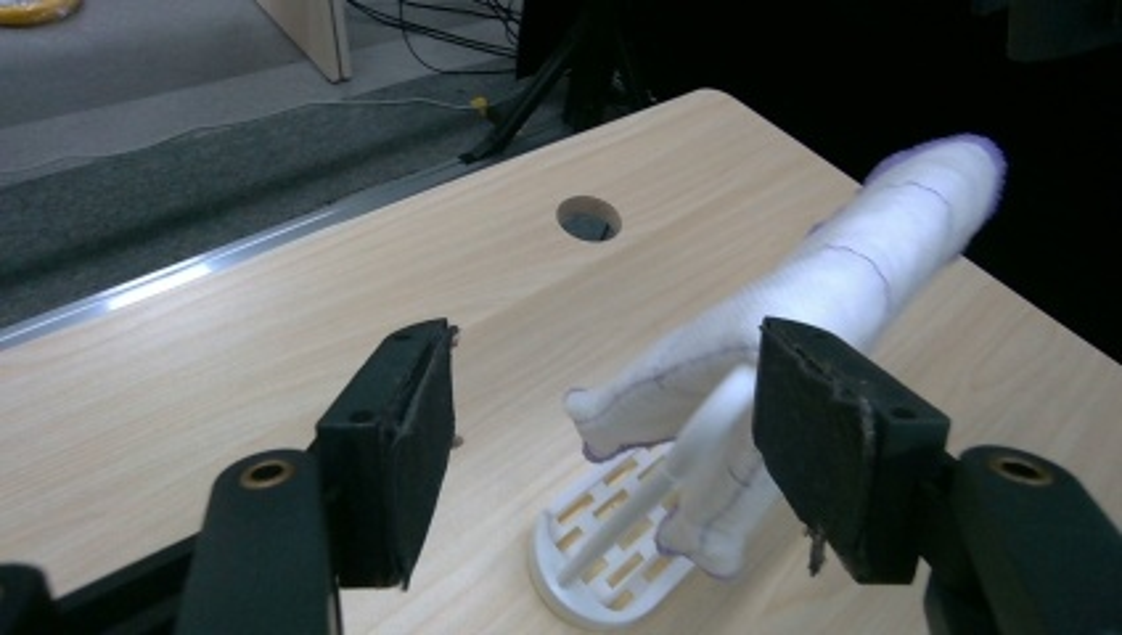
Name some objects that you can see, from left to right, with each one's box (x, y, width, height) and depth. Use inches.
- black tripod: [460, 0, 194, 164]; 54.2 in
- white plastic stand: [529, 368, 225, 262]; 9.6 in
- white fabric hand: [564, 135, 442, 442]; 6.2 in

